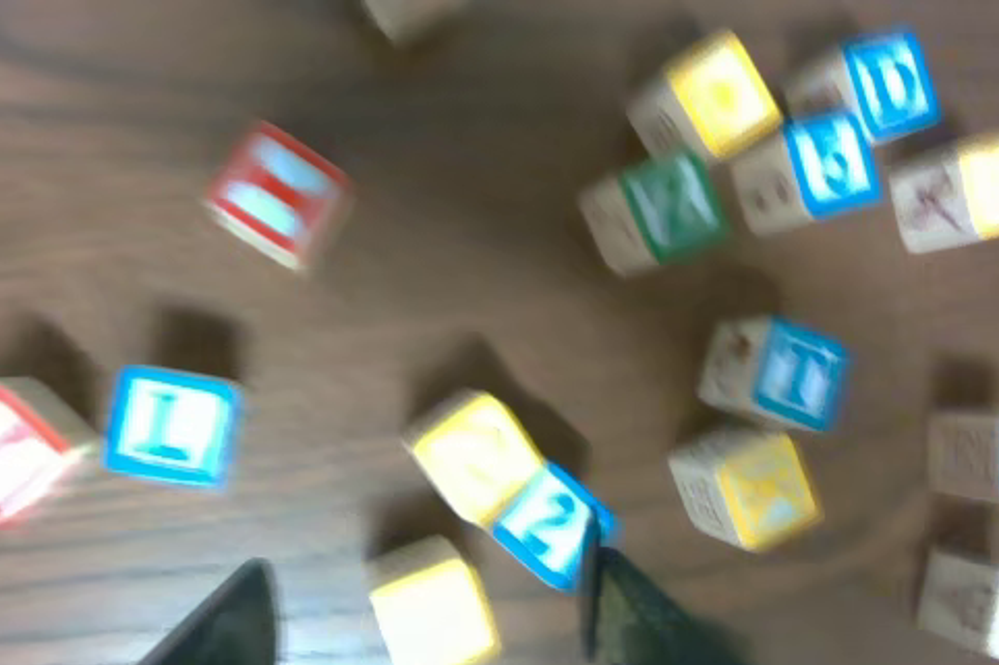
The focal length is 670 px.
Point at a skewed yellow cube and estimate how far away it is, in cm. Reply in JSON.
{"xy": [430, 601], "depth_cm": 20.2}
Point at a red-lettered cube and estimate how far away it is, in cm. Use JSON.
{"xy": [1, 446], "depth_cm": 18.2}
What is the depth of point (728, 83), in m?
0.220
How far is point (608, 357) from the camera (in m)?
0.245
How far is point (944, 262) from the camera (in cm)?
26.9
